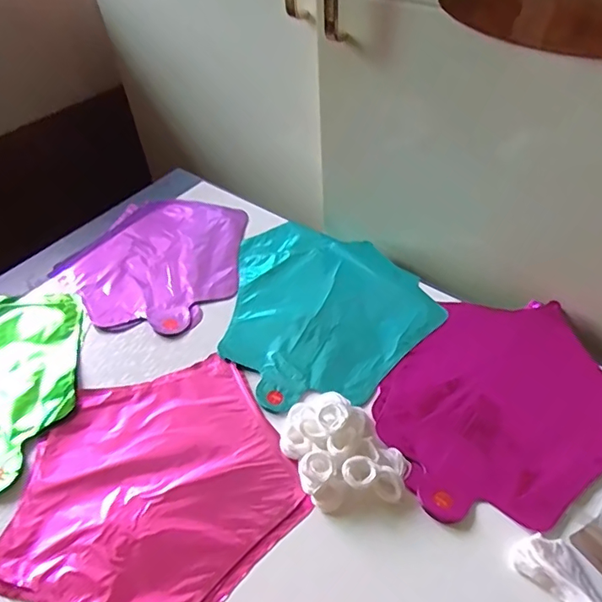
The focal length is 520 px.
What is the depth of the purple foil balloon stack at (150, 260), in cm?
64.1
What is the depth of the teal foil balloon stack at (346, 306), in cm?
58.1
